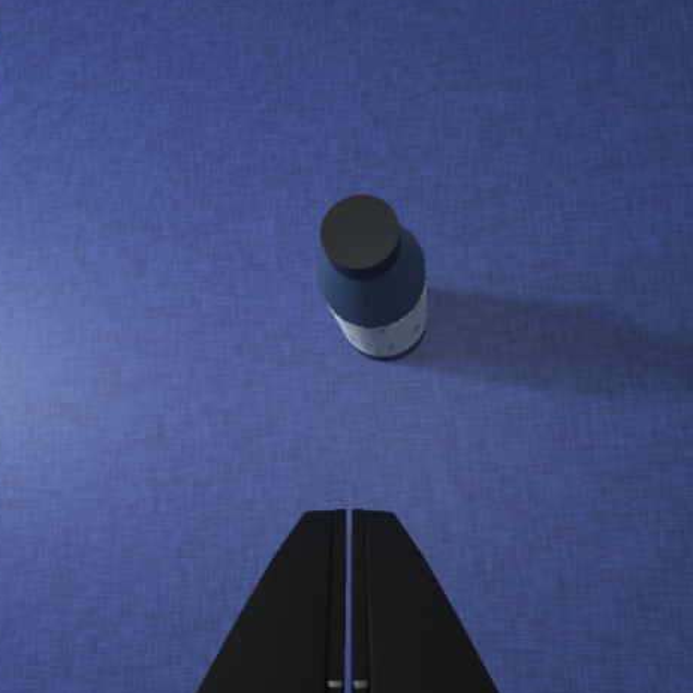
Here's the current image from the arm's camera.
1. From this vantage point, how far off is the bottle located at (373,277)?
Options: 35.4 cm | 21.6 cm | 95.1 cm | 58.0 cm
21.6 cm
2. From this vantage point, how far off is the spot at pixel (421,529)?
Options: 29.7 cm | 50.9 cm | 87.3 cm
29.7 cm
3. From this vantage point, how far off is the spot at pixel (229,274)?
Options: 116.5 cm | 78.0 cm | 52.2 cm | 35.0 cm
35.0 cm
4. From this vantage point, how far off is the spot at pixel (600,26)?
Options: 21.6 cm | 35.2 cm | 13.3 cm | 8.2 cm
35.2 cm
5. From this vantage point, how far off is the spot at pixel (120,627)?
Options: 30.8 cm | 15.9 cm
30.8 cm
